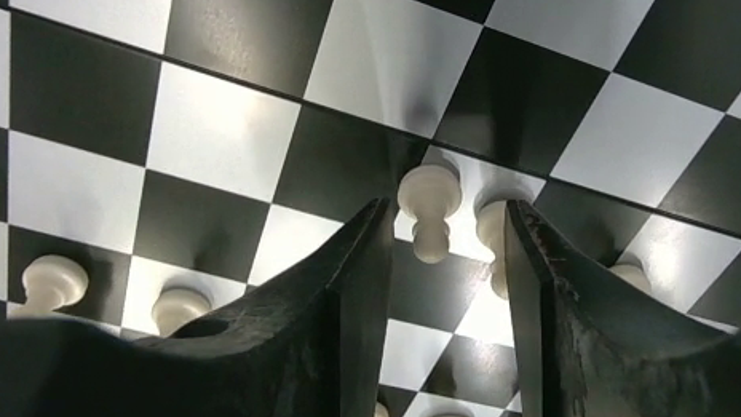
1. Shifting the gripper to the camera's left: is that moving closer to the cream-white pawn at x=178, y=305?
yes
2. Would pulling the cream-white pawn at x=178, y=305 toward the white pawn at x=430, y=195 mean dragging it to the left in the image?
no
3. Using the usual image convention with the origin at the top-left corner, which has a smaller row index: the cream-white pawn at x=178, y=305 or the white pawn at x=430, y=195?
the white pawn
